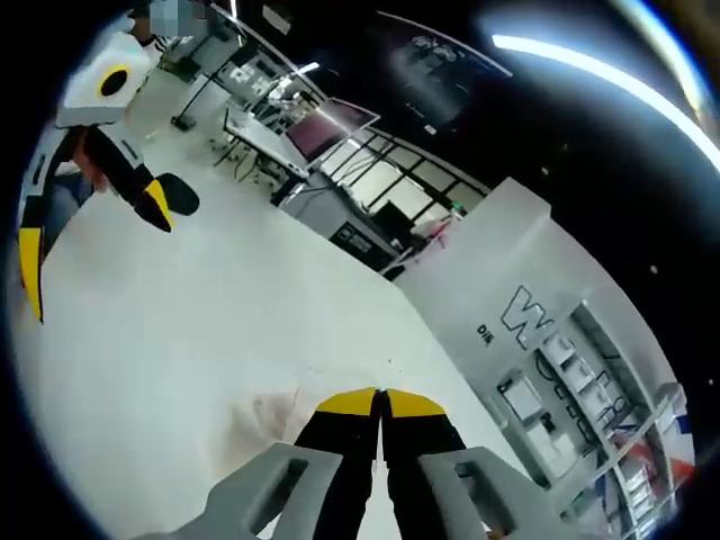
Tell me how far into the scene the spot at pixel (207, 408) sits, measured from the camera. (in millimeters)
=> 141 mm.
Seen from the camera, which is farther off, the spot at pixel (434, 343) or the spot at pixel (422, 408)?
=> The spot at pixel (434, 343).
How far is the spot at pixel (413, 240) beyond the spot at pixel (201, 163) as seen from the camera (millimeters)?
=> 2415 mm.
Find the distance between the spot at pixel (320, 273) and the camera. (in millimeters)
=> 554 mm.
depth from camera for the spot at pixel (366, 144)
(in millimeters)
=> 5006 mm.
